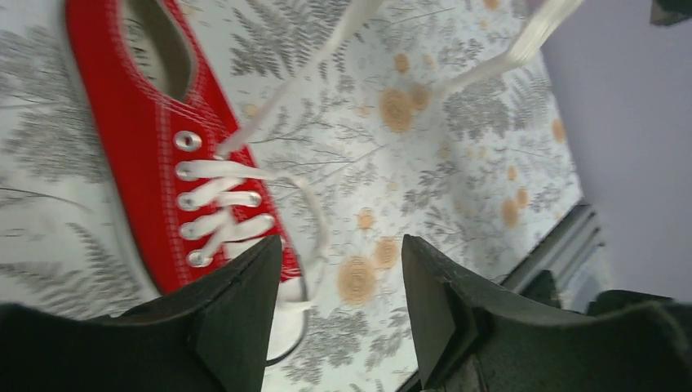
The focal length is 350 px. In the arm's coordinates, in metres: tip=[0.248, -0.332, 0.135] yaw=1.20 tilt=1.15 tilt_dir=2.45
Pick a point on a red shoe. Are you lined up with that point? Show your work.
Red shoe: pixel (197, 206)
Going straight down, the gripper lands at: (243, 250)
Error right in the image ≈ -0.044 m
Error up in the image ≈ 0.020 m
Image right, in the arm's axes = (cos(yaw), sin(yaw)) = (cos(1.20), sin(1.20)) = (0.362, 0.932)
Image up, in the arm's axes = (-sin(yaw), cos(yaw)) = (-0.932, 0.362)
Move = error right * image right + error up * image up = -0.044 * (0.362, 0.932) + 0.020 * (-0.932, 0.362) = (-0.035, -0.034) m
New position = tip + move = (0.248, -0.332) + (-0.035, -0.034) = (0.213, -0.366) m
Distance to move = sqrt((-0.035)^2 + (-0.034)^2) = 0.049 m
Lined up (within 0.02 m)? 0.049 >= 0.02, so no
